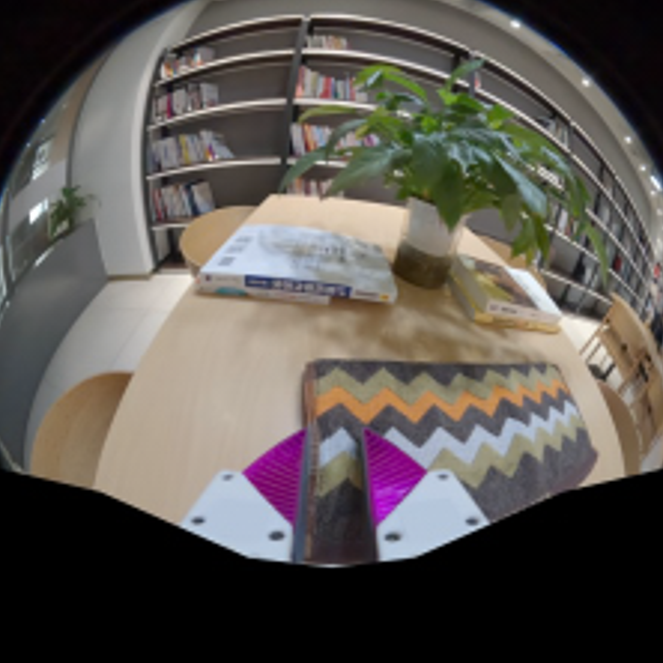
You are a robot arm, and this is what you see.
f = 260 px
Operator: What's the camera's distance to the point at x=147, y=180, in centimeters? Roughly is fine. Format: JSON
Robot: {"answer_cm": 127}
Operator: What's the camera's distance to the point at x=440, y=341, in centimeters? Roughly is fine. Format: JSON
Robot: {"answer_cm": 30}
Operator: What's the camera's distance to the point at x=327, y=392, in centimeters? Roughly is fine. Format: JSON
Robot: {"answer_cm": 21}
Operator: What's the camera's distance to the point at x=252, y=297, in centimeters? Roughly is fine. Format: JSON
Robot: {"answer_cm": 33}
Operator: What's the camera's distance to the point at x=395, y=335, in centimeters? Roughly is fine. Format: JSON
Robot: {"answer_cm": 30}
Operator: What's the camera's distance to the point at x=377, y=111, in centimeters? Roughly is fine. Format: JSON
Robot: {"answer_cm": 25}
